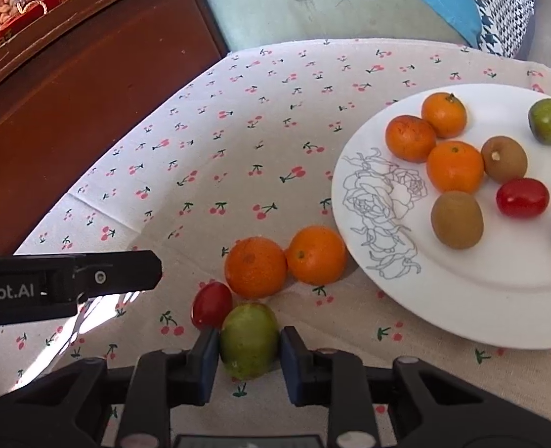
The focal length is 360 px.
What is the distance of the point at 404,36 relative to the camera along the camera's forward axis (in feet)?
1.054

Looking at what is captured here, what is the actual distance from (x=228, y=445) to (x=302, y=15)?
0.422 meters

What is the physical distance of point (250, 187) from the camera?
253 mm

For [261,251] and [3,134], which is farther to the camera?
[3,134]

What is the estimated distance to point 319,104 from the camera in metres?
0.303

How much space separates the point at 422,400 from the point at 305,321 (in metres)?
0.109

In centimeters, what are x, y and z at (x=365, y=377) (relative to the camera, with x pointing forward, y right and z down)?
(8.0, 2.2, 3.6)

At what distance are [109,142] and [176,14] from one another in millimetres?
184

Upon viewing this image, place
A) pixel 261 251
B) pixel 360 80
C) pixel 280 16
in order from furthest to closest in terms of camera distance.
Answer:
1. pixel 280 16
2. pixel 360 80
3. pixel 261 251

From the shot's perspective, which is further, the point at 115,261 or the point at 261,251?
the point at 261,251

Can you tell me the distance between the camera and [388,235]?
0.585 ft

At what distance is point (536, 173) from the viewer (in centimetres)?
17.9

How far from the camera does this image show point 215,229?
0.235 metres

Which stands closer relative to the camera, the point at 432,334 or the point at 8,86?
the point at 432,334

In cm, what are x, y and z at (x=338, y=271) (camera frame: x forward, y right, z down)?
(17.3, 3.0, 2.2)

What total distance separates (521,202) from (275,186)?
15.5cm

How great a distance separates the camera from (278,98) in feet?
1.089

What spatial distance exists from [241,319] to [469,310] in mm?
95

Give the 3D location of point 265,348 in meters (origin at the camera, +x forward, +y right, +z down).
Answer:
(0.129, -0.003, 0.045)

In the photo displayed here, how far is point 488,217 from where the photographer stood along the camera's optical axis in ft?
0.565

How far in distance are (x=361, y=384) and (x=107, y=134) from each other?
0.386m

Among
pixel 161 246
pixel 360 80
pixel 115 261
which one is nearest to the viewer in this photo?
pixel 115 261

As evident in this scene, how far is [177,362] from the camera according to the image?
0.297 feet
